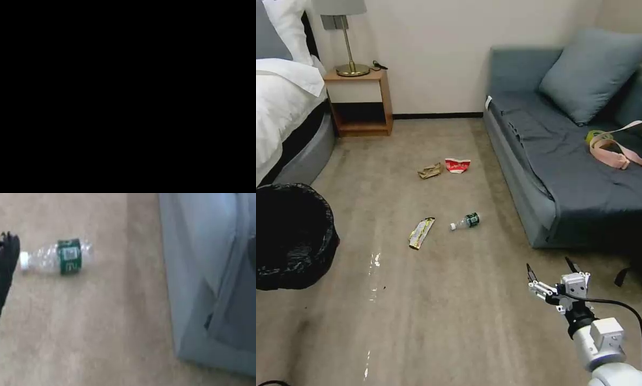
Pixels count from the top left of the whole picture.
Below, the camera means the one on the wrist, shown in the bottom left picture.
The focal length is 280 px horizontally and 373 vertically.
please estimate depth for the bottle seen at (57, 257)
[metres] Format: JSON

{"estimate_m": 0.698}

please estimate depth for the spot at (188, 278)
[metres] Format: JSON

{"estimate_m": 0.583}

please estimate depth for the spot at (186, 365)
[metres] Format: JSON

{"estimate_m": 0.641}

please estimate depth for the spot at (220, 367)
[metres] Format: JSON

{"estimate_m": 0.648}

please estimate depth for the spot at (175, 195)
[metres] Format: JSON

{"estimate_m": 0.706}

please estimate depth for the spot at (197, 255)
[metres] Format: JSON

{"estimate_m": 0.500}

